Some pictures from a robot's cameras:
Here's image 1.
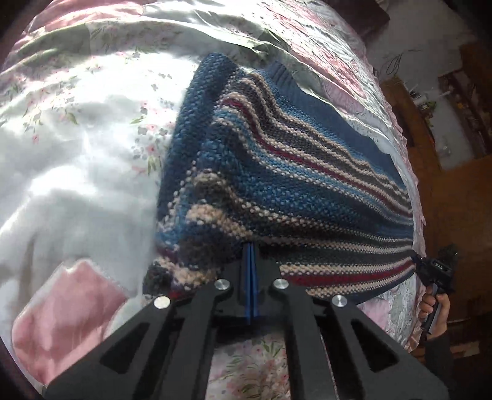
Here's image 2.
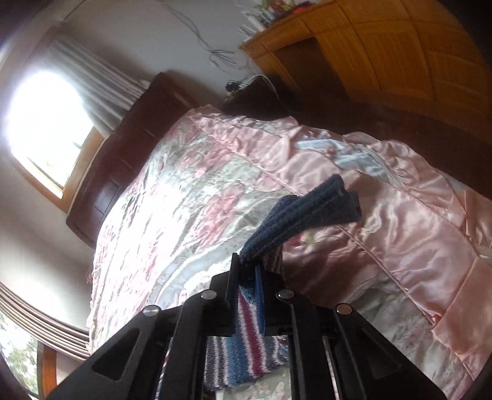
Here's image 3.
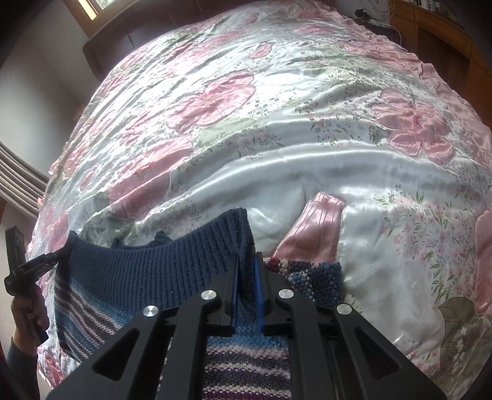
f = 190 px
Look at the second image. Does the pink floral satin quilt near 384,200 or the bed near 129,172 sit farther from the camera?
bed
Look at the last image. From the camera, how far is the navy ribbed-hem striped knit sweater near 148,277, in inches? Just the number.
5.8
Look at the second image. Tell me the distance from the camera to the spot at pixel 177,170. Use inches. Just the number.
33.6
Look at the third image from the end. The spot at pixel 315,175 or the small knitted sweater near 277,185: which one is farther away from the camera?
spot at pixel 315,175
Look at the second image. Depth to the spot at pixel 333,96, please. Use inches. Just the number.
46.6
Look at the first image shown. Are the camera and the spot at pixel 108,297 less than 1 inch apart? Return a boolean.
False
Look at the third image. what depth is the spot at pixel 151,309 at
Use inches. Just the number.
2.5
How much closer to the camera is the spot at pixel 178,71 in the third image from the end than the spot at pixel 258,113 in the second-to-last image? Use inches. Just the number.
47.2
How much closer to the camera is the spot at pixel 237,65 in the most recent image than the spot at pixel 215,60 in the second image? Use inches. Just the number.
37.9
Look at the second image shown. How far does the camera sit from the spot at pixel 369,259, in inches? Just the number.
6.7
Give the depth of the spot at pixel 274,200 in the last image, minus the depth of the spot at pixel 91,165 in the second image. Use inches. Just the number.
-41.9
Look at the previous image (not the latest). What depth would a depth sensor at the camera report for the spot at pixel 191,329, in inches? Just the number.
2.2
